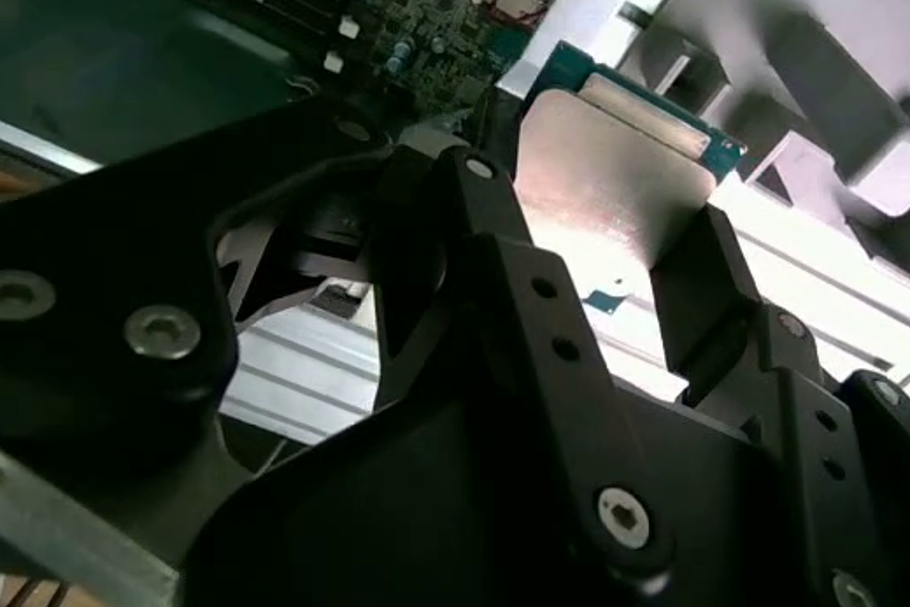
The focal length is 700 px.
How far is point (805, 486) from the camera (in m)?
0.079
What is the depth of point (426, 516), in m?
0.064
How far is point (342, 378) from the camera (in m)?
0.514
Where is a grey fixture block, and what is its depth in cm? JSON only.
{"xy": [888, 162], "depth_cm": 24.2}
